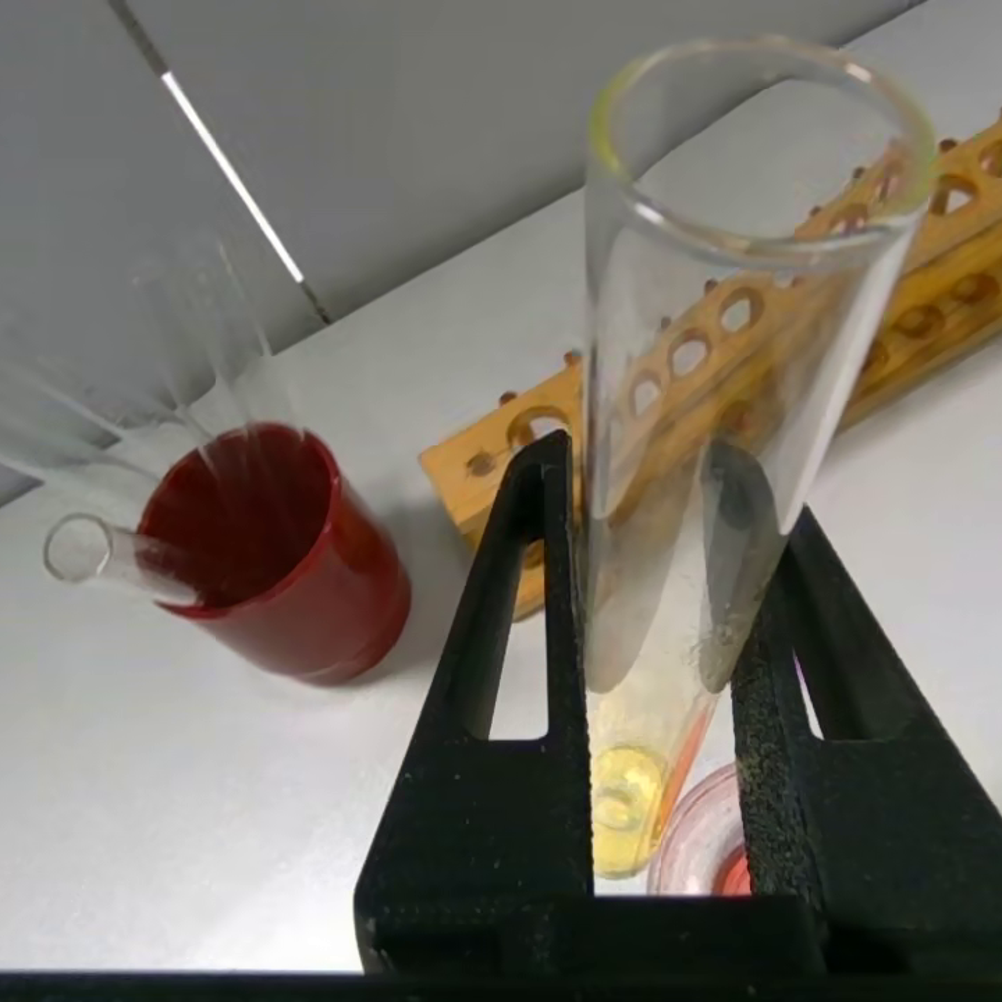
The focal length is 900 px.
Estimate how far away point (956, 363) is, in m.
0.396
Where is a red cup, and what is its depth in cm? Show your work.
Location: (253, 505)
Opposite edges: (193, 452), (351, 678)
Apparent size = √((351 − 193)² + (678 − 452)²) = 276 px
Physical size ≈ 11.0 cm
Distance = focal length × physical size ÷ apparent size = 900 × 11.0 ÷ 276 = 35.9 cm
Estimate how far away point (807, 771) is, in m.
0.078
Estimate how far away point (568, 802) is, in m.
0.076
